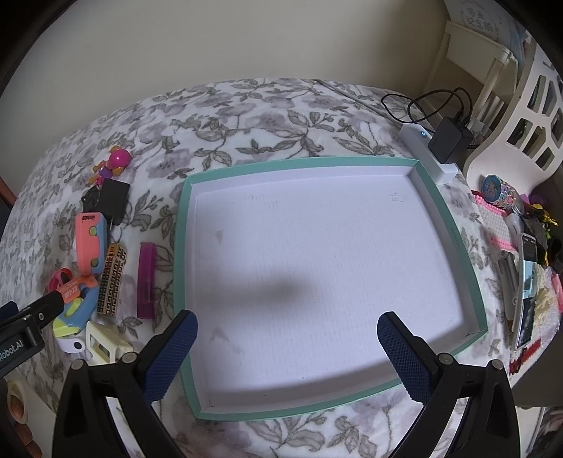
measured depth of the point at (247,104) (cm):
32.4
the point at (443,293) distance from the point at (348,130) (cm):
27.0
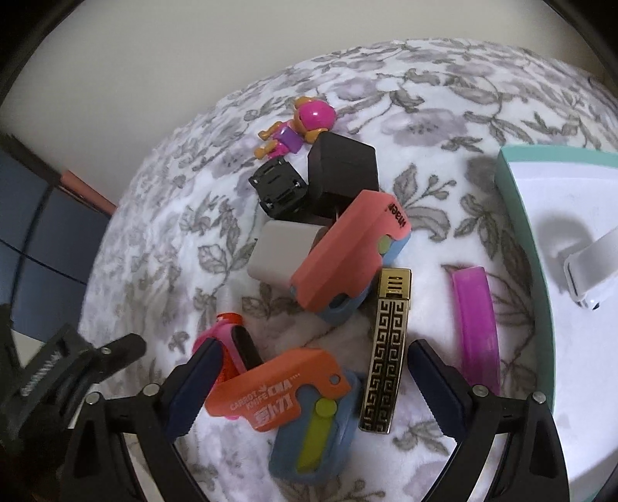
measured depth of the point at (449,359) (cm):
10.2
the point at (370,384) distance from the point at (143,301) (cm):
28.5
